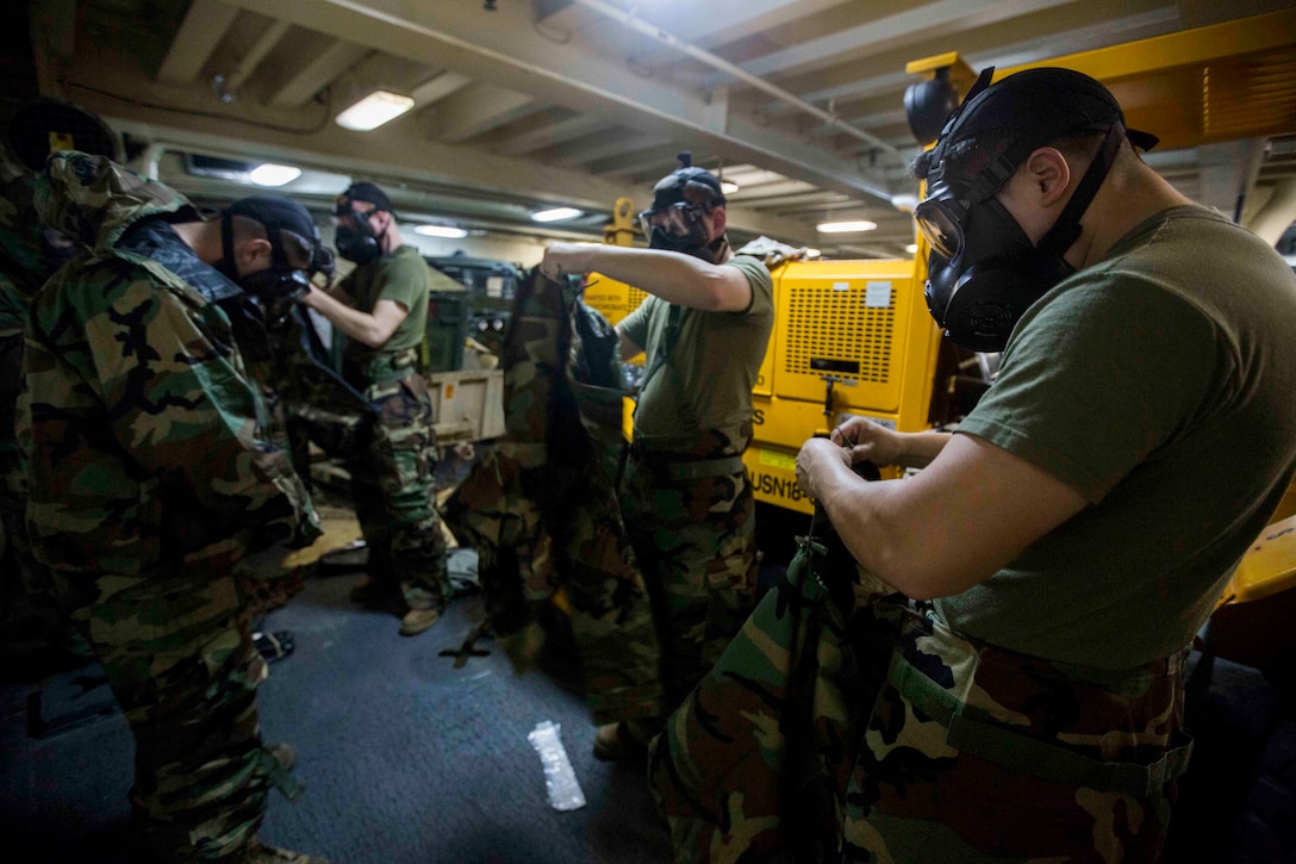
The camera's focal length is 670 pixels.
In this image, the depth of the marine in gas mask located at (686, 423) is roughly 191 centimetres.
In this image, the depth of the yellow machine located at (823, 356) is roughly 255 centimetres.
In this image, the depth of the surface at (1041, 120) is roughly 93 centimetres.
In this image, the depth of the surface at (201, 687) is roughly 157 centimetres.
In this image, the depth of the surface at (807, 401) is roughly 263 centimetres.
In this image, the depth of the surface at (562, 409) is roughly 153 centimetres.
